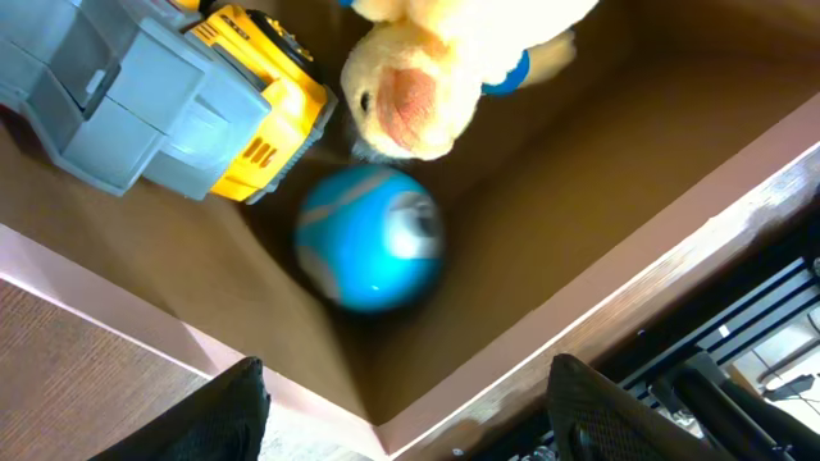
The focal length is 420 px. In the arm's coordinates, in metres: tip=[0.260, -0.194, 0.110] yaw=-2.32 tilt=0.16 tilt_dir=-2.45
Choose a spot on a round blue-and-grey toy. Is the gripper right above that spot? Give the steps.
Round blue-and-grey toy: pixel (368, 231)
Where the gripper would land: (378, 236)
Offset right in the image ≈ -0.004 m
Offset up in the image ≈ 0.001 m
Image right, in the arm's axes = (cos(yaw), sin(yaw)) = (cos(-2.32), sin(-2.32)) = (-0.681, -0.732)
Image up, in the arm's axes = (-sin(yaw), cos(yaw)) = (0.732, -0.681)
Move = offset right · image right + offset up · image up = -0.004 · (-0.681, -0.732) + 0.001 · (0.732, -0.681) = (0.003, 0.002) m
Goal = tip + move = (0.260, -0.194) + (0.003, 0.002) = (0.263, -0.192) m
Length of the move = √(0.003² + 0.002²) = 0.004 m
Lined up (within 0.02 m)? 0.004 < 0.02, so yes
